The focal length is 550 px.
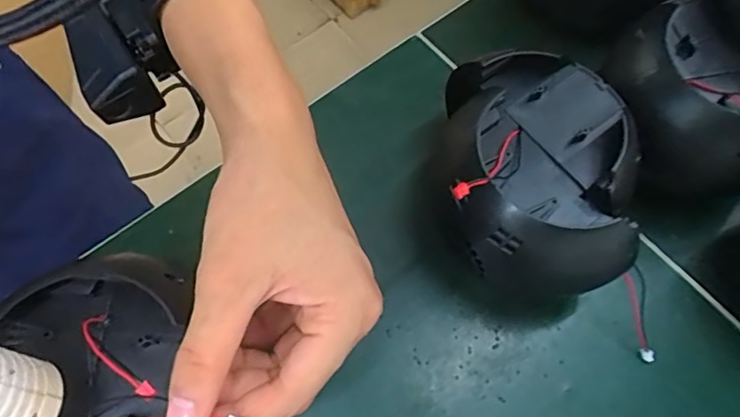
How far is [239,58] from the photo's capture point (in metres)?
0.23

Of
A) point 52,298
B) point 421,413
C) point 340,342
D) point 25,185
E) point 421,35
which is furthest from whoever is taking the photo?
point 421,35

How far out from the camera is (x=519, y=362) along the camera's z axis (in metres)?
0.34

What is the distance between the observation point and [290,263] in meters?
0.21

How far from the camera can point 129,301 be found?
27.4 centimetres

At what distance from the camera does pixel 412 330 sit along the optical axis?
34.9cm

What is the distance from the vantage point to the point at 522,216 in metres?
0.28

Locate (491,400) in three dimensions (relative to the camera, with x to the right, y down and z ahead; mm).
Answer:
(72, 115, 330)

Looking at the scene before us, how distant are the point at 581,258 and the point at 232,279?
0.20 metres

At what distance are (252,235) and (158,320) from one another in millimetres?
97

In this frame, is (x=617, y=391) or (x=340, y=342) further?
(x=617, y=391)

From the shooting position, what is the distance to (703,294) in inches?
14.09

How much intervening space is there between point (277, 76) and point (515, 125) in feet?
0.50

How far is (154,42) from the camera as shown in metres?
0.26

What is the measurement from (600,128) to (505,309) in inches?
4.87

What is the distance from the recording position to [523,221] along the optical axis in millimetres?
291

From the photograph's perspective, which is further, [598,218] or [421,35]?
[421,35]

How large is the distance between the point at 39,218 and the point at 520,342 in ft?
1.11

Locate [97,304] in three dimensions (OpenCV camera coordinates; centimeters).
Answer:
(-13.6, 4.8, 27.5)

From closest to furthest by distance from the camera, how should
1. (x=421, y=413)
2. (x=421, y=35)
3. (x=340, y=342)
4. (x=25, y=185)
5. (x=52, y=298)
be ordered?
(x=340, y=342) → (x=52, y=298) → (x=421, y=413) → (x=25, y=185) → (x=421, y=35)

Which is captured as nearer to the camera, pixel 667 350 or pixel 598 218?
pixel 598 218

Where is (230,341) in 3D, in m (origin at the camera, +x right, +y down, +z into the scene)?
(-0.052, 0.049, 0.205)

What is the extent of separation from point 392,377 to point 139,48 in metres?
0.23
